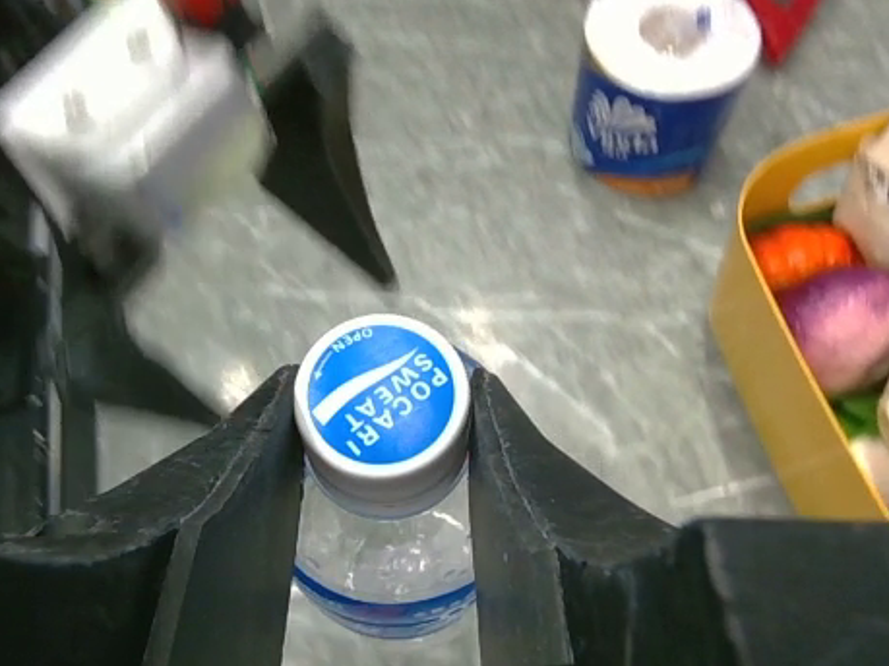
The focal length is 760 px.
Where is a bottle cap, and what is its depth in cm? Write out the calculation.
Pixel: (384, 380)
Endpoints: (382, 314), (382, 517)
Span in the image = 517 - 314 = 203 px
True span ~ 3.4 cm
Distance from the camera = focal length * true span / span in the image = 760 * 3.4 / 203 = 12.7 cm
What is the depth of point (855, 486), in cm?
32.8
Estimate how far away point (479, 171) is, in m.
0.550
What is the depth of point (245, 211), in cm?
55.2
